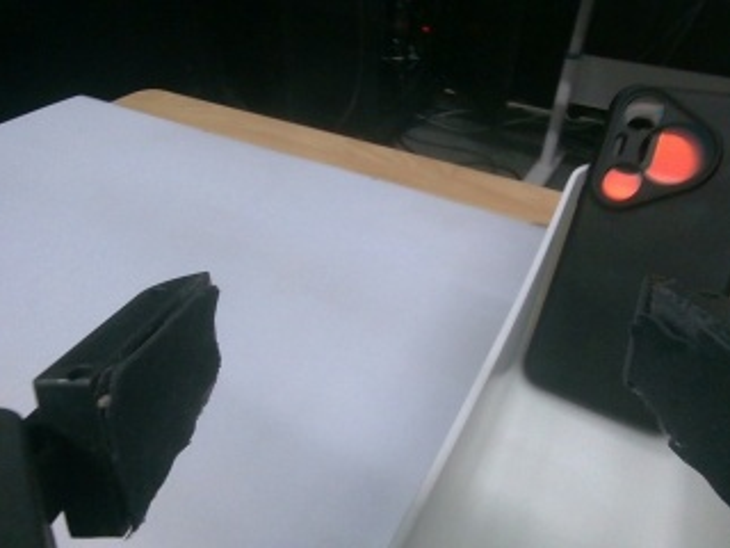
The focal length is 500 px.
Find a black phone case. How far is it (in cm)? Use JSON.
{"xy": [671, 231], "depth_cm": 23.7}
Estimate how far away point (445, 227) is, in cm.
38.4
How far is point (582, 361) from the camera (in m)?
0.251
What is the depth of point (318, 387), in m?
0.268
